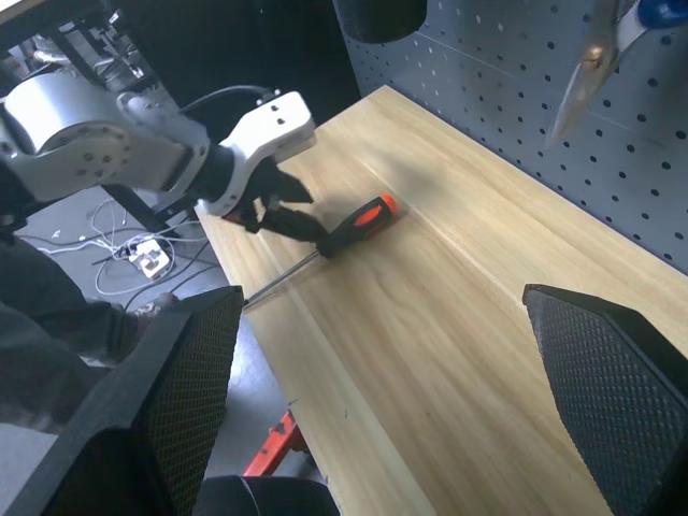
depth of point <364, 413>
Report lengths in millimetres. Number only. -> 310
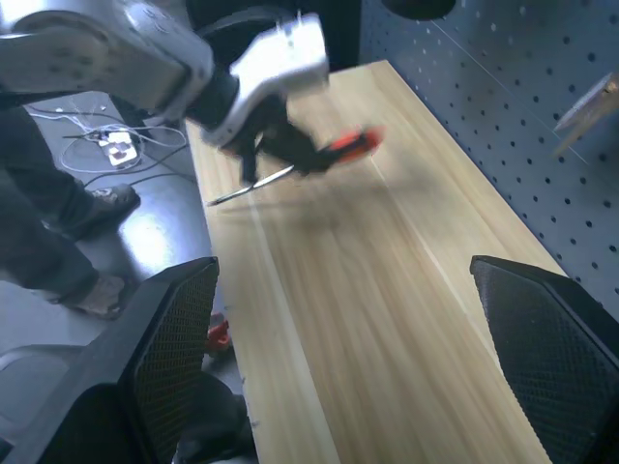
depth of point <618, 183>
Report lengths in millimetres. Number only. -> 261
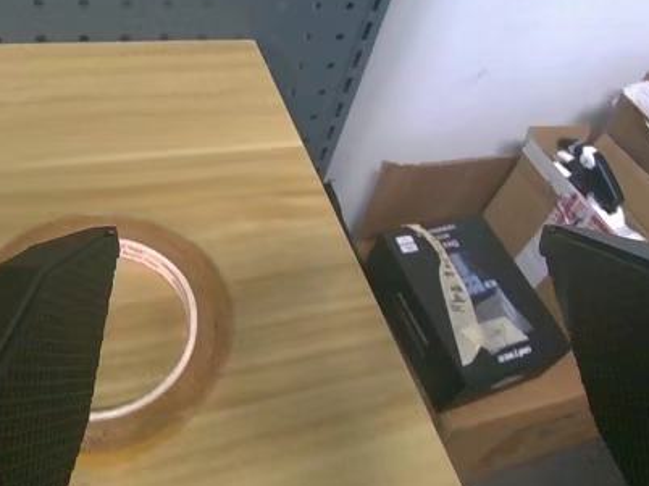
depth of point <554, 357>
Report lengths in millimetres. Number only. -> 797
